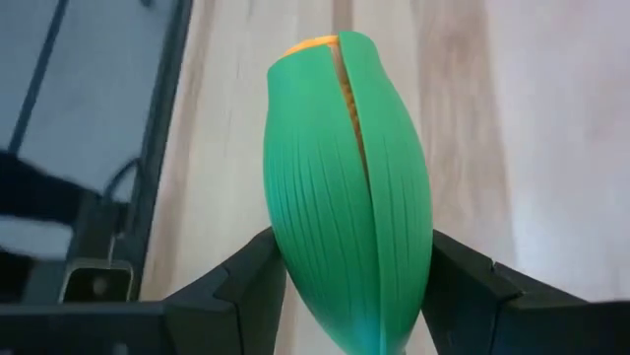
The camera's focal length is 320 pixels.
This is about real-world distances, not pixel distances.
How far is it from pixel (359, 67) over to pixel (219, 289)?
Approximately 62 mm

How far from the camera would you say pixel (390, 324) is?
Approximately 75 mm

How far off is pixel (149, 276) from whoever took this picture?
Approximately 213 mm

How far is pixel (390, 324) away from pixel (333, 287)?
Approximately 16 mm

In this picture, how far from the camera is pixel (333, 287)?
Approximately 77 mm

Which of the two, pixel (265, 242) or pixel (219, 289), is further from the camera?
Pixel (265, 242)

